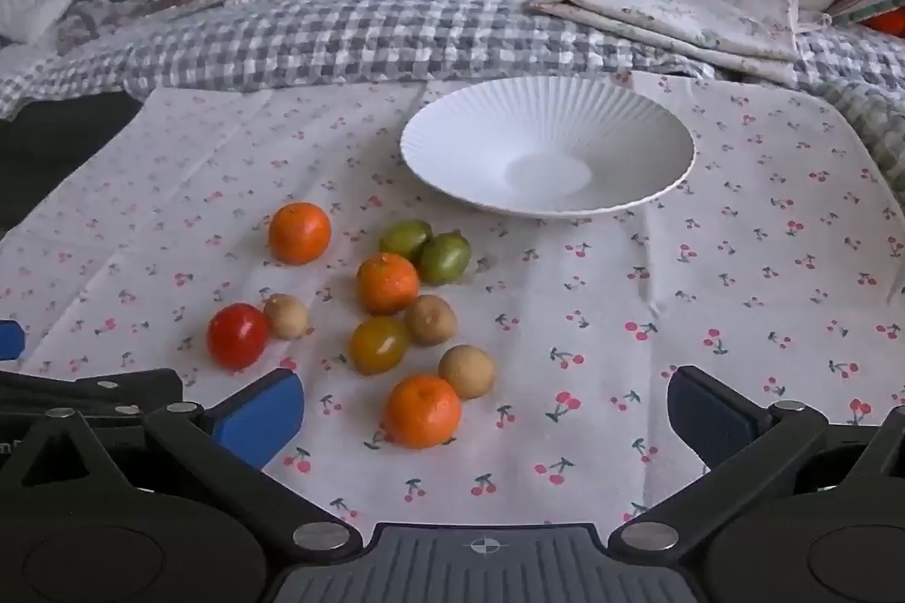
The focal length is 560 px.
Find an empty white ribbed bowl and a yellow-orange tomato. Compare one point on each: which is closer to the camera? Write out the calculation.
Empty white ribbed bowl: pixel (547, 147), depth: about 45.4 cm
Yellow-orange tomato: pixel (378, 344), depth: about 27.8 cm
Depths: 27.8 < 45.4
Answer: yellow-orange tomato
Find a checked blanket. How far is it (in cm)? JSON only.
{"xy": [374, 27], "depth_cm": 60.2}
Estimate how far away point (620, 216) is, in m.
0.384
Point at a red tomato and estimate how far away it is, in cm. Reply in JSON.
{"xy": [236, 335], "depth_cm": 27.7}
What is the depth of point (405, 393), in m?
0.245
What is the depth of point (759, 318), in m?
0.295
